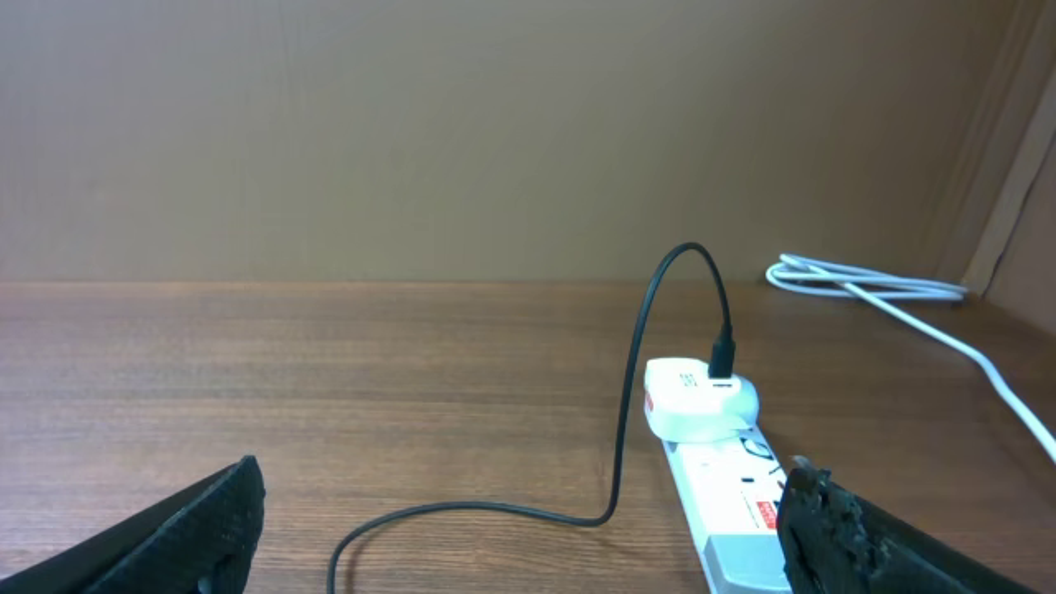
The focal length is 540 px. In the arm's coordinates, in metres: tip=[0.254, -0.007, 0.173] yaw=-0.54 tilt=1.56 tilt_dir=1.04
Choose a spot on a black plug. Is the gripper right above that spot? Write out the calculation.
Black plug: pixel (721, 353)
Going straight down, the gripper lands: below the picture
Gap right in the picture: about 0.131 m
Gap up in the picture: about 0.233 m
Picture right, in the arm's axes = (cos(yaw), sin(yaw)) = (cos(-0.54), sin(-0.54)) = (0.858, -0.514)
Picture up, in the arm's axes = (-sin(yaw), cos(yaw)) = (0.514, 0.858)
Move = gap right * picture right + gap up * picture up = 0.131 * (0.858, -0.514) + 0.233 * (0.514, 0.858) = (0.232, 0.133) m
Goal = tip + move = (0.254, -0.007) + (0.232, 0.133) = (0.486, 0.126) m
Distance to move = sqrt(0.232^2 + 0.133^2) = 0.267 m
Lined up (within 0.02 m)? 0.267 >= 0.02, so no
